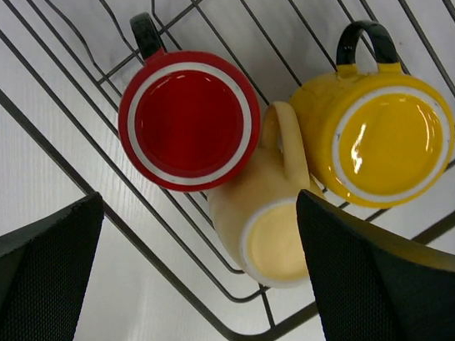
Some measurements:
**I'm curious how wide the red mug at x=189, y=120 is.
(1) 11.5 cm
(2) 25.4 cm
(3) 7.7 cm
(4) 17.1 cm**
(3) 7.7 cm

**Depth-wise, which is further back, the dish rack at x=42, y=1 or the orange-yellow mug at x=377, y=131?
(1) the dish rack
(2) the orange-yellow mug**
(1) the dish rack

